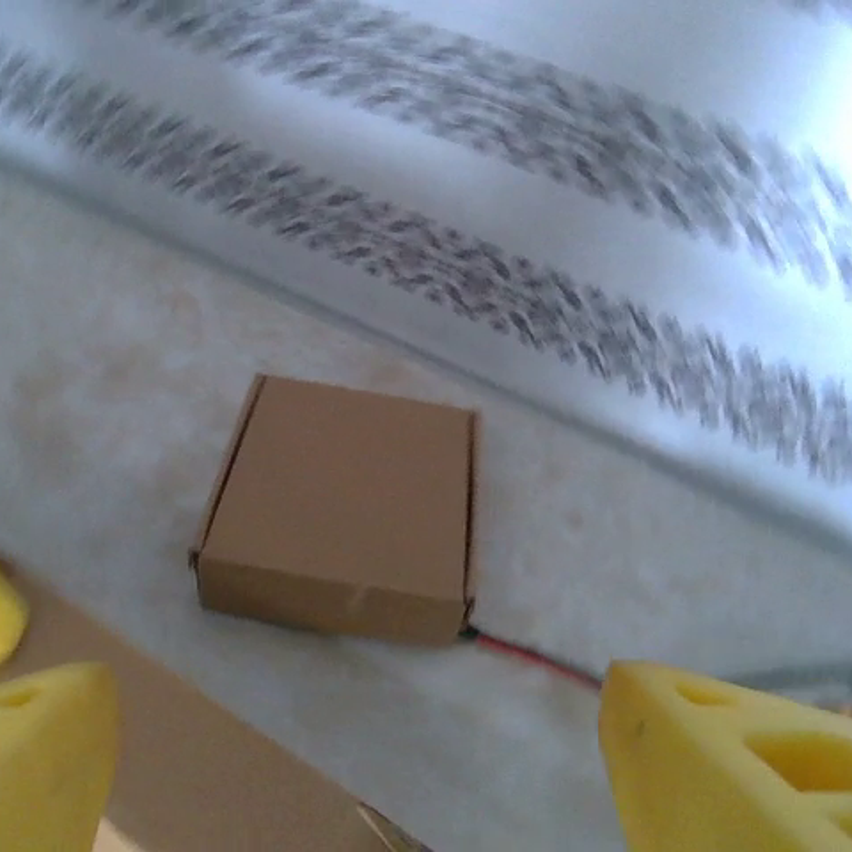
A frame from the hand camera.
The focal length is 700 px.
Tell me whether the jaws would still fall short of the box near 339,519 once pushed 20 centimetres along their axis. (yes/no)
yes
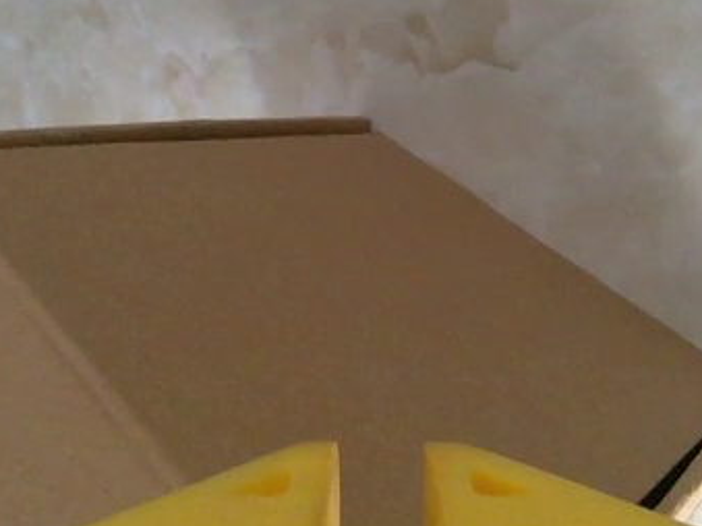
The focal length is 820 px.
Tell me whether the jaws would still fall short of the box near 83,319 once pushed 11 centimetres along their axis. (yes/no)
no
